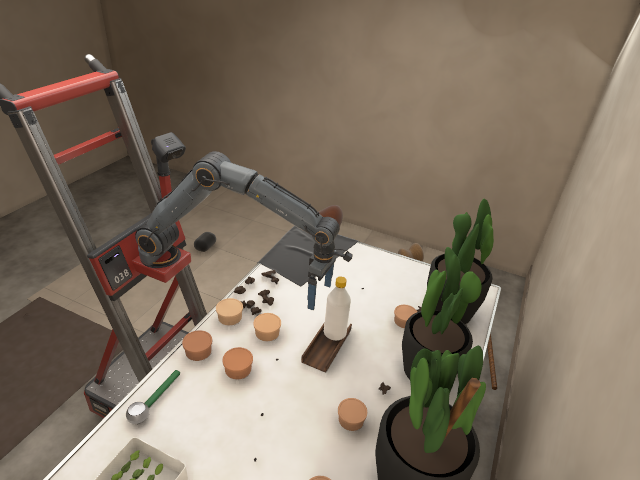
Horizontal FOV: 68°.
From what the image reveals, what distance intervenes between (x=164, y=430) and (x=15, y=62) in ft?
10.380

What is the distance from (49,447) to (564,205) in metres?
2.944

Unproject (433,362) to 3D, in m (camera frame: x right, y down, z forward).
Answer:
(0.262, 0.283, 1.098)

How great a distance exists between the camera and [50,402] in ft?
7.715

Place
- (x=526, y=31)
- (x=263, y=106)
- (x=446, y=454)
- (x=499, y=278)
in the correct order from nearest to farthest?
(x=446, y=454), (x=526, y=31), (x=499, y=278), (x=263, y=106)

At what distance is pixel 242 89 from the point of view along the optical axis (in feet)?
12.120

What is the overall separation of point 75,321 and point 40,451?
0.826 meters

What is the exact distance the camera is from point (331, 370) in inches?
66.75

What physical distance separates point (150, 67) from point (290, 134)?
1367 mm

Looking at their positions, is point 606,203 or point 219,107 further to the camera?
point 219,107

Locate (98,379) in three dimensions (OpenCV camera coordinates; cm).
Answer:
(-103.0, 64.9, 220.9)

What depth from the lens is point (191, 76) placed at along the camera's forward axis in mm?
3842

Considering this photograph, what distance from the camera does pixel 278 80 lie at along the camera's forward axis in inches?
138.59

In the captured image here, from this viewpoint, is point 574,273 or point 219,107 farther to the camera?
point 219,107

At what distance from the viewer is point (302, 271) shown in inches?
84.29

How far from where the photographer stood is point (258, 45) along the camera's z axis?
344.9 centimetres

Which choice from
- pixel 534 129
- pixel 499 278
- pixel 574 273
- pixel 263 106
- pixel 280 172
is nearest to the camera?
pixel 574 273

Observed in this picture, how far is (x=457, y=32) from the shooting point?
2843 millimetres

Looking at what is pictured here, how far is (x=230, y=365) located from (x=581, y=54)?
249.3 cm

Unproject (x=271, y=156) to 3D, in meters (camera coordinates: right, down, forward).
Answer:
(-0.398, -0.685, 3.895)

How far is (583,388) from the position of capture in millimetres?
1254

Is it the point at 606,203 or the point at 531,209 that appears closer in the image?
the point at 606,203

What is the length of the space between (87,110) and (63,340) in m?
2.237
